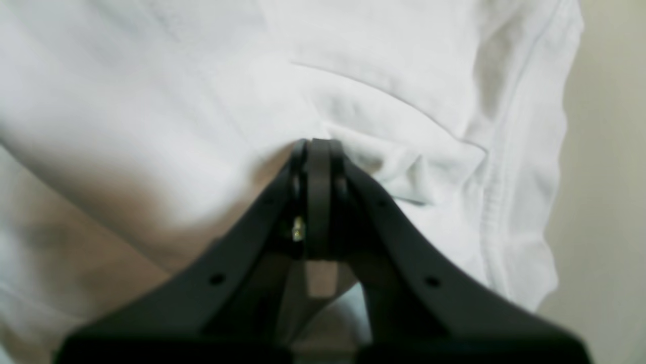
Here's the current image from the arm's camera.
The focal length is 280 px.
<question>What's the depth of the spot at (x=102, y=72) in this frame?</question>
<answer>10.4 cm.</answer>
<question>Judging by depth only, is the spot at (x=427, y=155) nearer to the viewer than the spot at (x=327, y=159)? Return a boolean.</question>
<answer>False</answer>
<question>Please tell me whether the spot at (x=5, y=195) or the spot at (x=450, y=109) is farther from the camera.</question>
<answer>The spot at (x=450, y=109).</answer>
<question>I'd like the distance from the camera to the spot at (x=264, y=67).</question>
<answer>11.9 cm.</answer>
